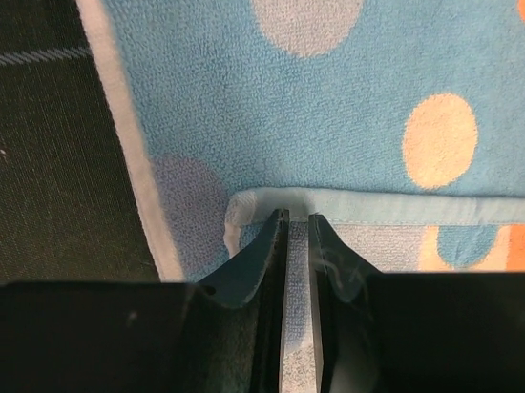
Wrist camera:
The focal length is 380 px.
Prompt: To get my fingers lined up with the towel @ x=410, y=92, which way and how far do I move sideways?
Response: right: 4.8 centimeters

Prompt: What's the depth of the towel in this frame?
Response: around 15.8 centimeters

